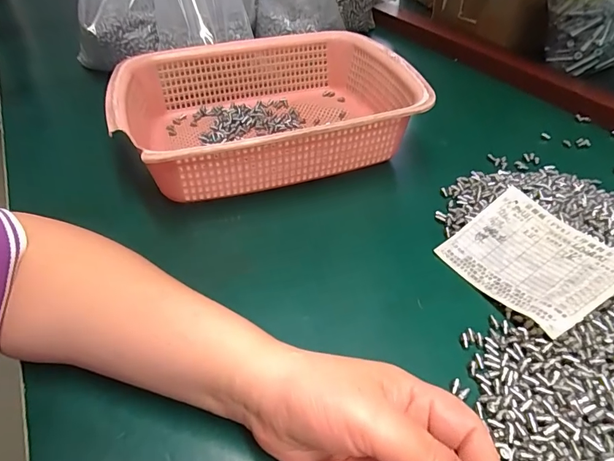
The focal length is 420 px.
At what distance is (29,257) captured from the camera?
0.261 meters

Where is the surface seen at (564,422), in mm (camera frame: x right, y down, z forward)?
(146, 108, 246)

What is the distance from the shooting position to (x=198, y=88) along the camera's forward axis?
1.682ft

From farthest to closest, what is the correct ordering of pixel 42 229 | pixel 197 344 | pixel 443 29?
1. pixel 443 29
2. pixel 42 229
3. pixel 197 344

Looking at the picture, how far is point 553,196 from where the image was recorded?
14.78 inches

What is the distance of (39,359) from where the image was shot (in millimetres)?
264

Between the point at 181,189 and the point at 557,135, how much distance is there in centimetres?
40.5

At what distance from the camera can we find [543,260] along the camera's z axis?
32.3cm

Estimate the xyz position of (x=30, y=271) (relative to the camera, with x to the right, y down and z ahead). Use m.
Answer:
(-0.170, 0.025, 0.255)

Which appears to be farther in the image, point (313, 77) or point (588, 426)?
point (313, 77)

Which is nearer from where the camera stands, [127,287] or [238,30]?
[127,287]

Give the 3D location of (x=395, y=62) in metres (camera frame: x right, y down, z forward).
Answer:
(0.095, -0.181, 0.452)

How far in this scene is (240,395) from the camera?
21.8cm

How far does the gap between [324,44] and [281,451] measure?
46.0 cm

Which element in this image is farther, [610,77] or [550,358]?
[610,77]

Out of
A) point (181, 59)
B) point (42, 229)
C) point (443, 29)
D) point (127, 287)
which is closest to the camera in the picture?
point (127, 287)

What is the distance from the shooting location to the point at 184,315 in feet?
0.785

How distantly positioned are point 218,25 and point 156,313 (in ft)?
1.377

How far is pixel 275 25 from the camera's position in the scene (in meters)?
0.583

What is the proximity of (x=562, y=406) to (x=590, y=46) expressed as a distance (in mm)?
500

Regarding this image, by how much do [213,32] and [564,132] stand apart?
16.87 inches

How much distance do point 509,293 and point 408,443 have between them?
17.4cm

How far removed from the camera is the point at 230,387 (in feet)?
0.721
